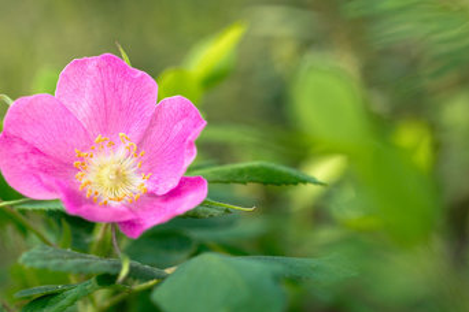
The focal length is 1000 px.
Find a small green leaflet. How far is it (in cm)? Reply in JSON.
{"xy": [84, 263], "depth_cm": 21.1}
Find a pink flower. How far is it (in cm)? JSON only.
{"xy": [106, 147], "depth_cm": 25.6}
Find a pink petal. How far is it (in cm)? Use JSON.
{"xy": [39, 145], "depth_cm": 24.0}
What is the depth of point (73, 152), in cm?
25.2
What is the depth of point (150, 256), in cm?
26.5
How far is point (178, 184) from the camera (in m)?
0.24
